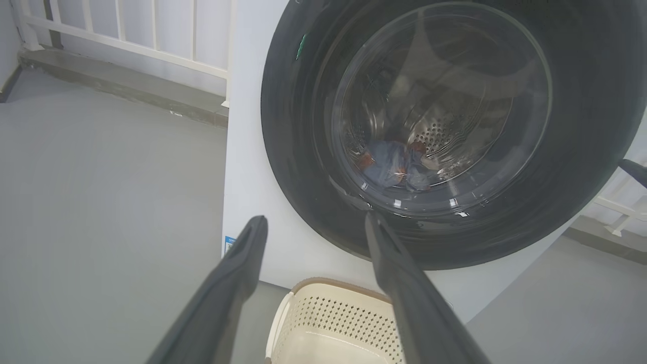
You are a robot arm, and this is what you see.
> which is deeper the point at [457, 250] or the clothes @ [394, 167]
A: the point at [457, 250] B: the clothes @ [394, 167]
B
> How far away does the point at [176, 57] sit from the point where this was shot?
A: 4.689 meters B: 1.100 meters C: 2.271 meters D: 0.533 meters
B
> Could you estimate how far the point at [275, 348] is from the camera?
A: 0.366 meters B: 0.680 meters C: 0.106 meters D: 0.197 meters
A
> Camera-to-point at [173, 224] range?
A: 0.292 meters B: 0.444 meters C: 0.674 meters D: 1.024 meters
C
